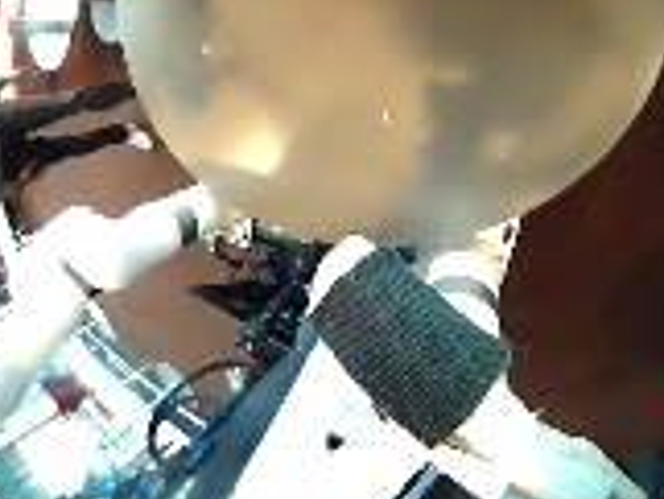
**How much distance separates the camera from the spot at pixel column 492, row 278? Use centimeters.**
38.3 centimeters

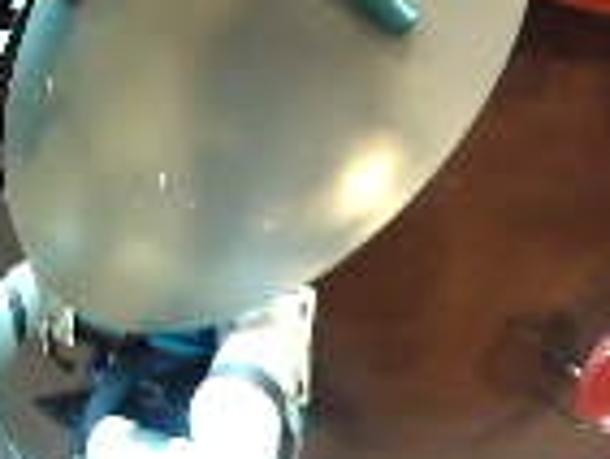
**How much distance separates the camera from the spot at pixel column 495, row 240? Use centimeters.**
107.1 centimeters

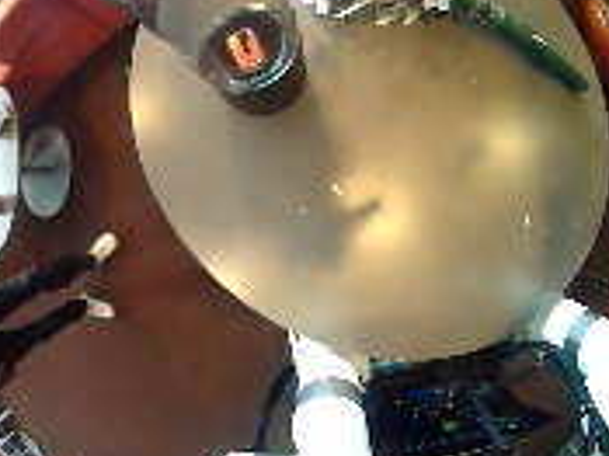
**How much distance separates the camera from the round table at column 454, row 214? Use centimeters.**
33.9 centimeters

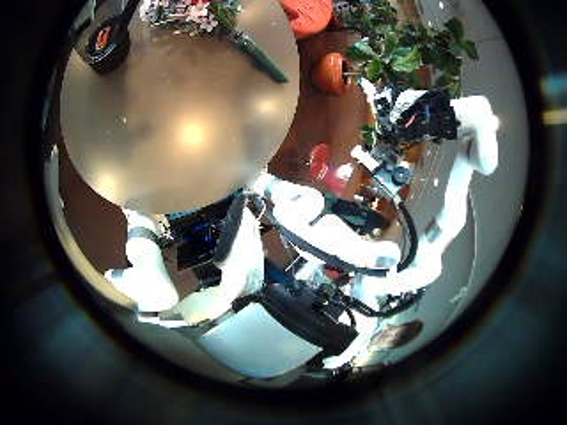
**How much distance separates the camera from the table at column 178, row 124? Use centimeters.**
27.5 centimeters

